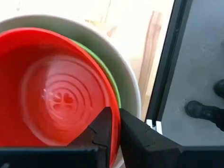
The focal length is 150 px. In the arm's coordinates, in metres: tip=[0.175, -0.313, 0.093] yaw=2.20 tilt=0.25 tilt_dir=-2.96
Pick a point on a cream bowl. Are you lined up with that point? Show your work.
Cream bowl: at (129, 75)
Where the gripper would land: (100, 93)
Gap right in the picture ~ 0.015 m
Gap up in the picture ~ 0.026 m
Picture right, in the arm's axes = (cos(yaw), sin(yaw)) = (cos(2.20), sin(2.20)) = (-0.589, 0.808)
Picture up, in the arm's axes = (-sin(yaw), cos(yaw)) = (-0.808, -0.589)
Move = gap right * picture right + gap up * picture up = 0.015 * (-0.589, 0.808) + 0.026 * (-0.808, -0.589) = (-0.030, -0.003) m
Goal = tip + move = (0.175, -0.313) + (-0.030, -0.003) = (0.145, -0.316) m
Distance to move = sqrt((-0.030)**2 + (-0.003)**2) = 0.030 m
Lined up (within 0.02 m)? 0.030 >= 0.02, so no
